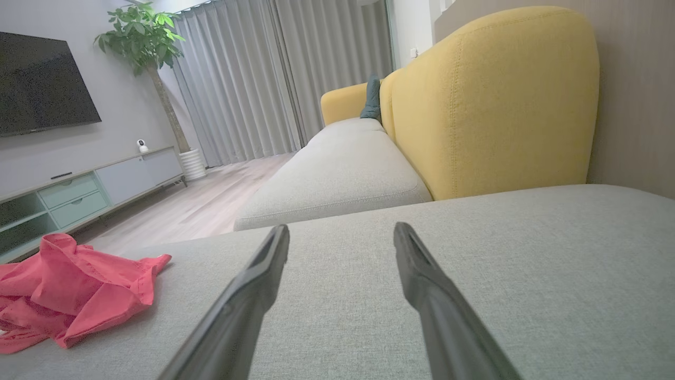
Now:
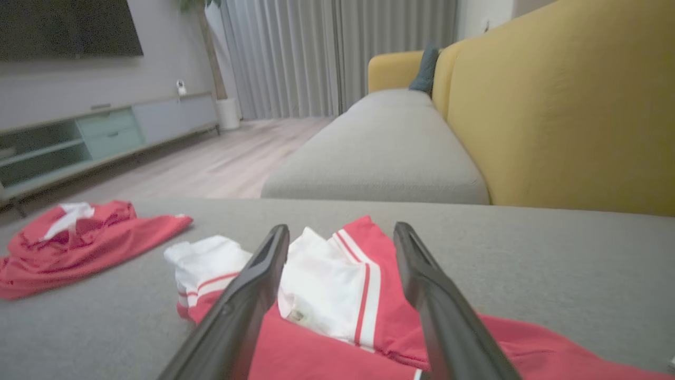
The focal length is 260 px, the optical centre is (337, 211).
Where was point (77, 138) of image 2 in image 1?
[40, 210]
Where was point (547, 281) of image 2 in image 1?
[454, 245]
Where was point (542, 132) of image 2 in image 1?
[453, 138]
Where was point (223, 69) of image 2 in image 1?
[182, 123]
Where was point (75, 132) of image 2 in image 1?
[37, 205]
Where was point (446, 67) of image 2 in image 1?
[387, 94]
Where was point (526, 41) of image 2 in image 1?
[430, 70]
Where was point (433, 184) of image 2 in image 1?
[381, 195]
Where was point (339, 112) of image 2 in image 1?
[301, 146]
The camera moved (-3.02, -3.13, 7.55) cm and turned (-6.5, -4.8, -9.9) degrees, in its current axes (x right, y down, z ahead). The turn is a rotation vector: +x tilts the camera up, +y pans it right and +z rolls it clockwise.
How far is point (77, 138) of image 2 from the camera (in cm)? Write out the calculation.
In image 1: (40, 210)
Lens distortion: too large to triangulate
Depth ≈ 173.8 cm
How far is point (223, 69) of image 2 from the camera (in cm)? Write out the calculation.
In image 1: (182, 123)
Lens distortion: small
Corrected for the turn = (182, 123) rotated by (6.5, 4.8, 9.9) degrees = (223, 69)
Disparity in x = 223 − 223 = 0 px, too small to triangulate
Depth ≈ 356.6 cm
